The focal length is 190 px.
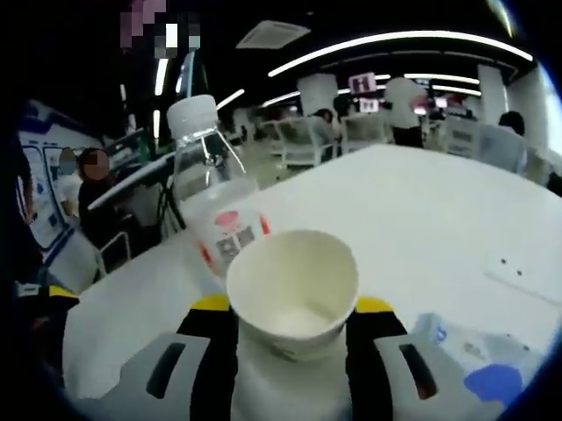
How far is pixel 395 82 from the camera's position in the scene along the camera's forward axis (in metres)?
1.62

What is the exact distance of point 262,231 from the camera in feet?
0.40

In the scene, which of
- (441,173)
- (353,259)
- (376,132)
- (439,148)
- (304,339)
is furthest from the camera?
(439,148)

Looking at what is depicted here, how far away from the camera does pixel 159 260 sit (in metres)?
0.25

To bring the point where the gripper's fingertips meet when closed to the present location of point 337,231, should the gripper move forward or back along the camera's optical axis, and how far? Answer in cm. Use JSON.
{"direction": "forward", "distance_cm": 11.5}

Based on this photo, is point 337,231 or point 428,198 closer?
point 337,231

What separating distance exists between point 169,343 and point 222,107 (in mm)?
5731

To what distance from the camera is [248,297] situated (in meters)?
0.10

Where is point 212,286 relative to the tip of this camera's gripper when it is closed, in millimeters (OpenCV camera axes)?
(-102, 29, 64)

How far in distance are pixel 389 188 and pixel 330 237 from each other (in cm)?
29.2

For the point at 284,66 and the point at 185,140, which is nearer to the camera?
the point at 185,140

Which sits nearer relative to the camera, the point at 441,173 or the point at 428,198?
the point at 428,198

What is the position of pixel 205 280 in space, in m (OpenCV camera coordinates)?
(-0.103, 0.082, 0.202)

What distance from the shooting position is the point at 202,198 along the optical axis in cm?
9.4

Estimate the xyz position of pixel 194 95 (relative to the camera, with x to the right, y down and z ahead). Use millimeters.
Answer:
(-178, -222, 261)

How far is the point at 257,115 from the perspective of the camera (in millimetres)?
4753

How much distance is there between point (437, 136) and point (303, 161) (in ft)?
7.66

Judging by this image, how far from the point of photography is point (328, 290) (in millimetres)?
114

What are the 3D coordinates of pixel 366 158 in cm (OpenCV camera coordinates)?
(24.5, -17.8, 54.3)

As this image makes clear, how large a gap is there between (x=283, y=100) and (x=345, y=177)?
203.37 inches

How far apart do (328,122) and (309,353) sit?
78.71 inches

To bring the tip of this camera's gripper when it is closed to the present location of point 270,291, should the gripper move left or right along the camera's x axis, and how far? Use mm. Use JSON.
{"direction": "left", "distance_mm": 24}

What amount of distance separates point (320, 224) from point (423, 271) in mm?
157

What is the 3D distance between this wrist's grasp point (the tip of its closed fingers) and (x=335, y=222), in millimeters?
153

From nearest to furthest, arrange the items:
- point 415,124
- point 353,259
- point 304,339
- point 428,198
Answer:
point 304,339 < point 353,259 < point 428,198 < point 415,124

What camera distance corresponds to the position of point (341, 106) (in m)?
1.60

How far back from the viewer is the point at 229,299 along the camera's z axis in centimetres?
7.4
